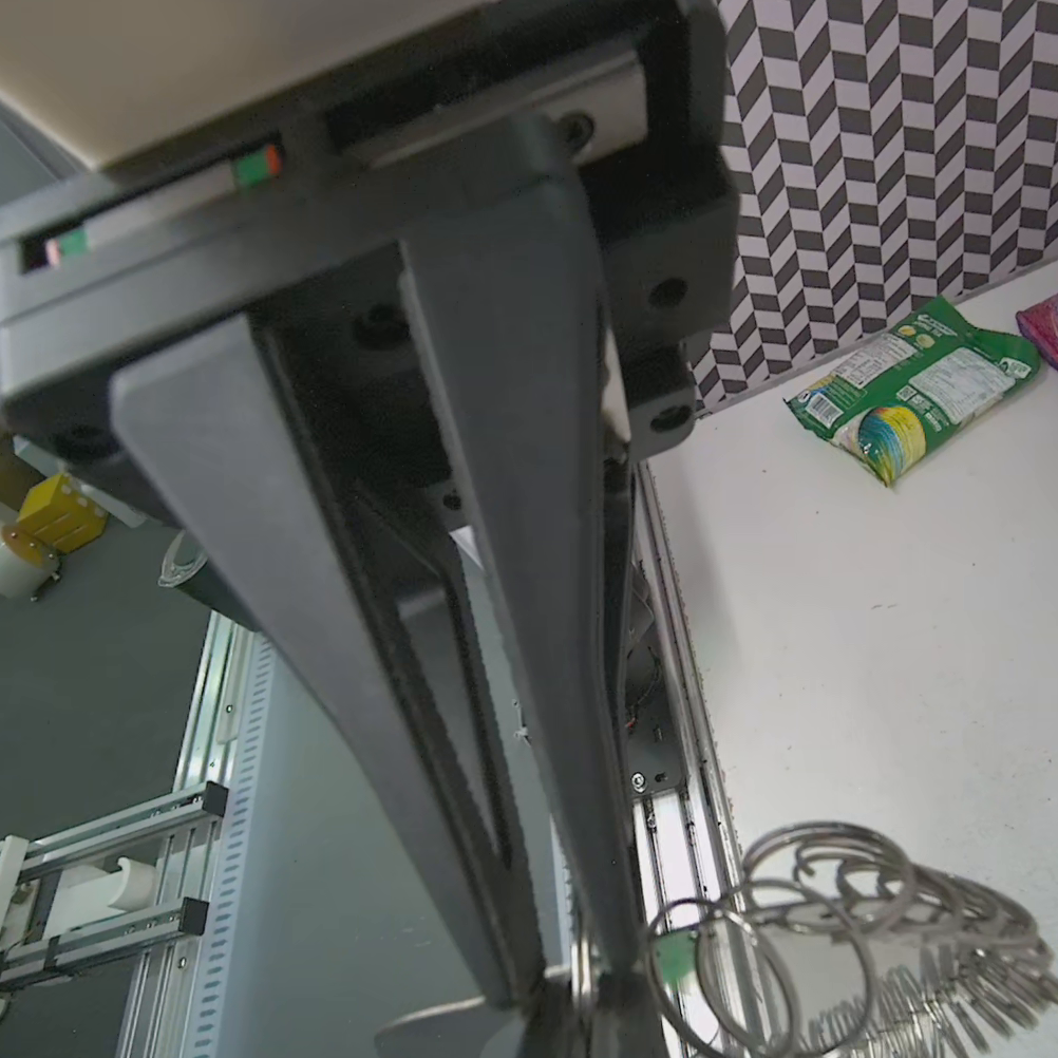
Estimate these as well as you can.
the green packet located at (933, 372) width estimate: 6.1 inches.
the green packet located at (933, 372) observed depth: 23.5 inches.
